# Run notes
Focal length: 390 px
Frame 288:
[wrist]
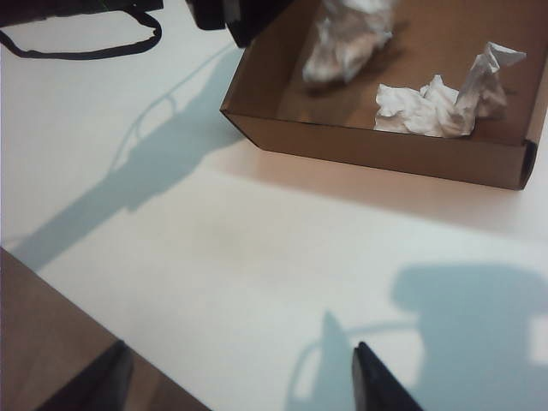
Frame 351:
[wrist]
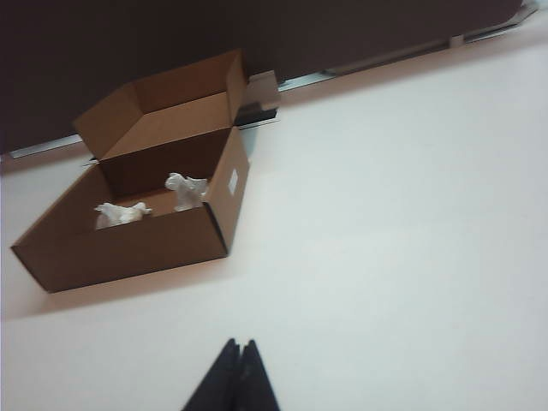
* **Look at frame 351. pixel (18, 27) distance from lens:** 0.728 meters
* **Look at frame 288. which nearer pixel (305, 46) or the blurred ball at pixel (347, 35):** the blurred ball at pixel (347, 35)
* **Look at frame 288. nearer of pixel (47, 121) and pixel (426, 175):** pixel (426, 175)
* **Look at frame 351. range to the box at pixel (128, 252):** 0.374 meters
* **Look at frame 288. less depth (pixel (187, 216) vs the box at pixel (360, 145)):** the box at pixel (360, 145)
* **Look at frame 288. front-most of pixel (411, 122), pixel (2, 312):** pixel (411, 122)
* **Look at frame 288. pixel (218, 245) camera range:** 0.332 meters
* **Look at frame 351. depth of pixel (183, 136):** 0.516 meters
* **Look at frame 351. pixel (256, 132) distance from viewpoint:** 0.627 meters
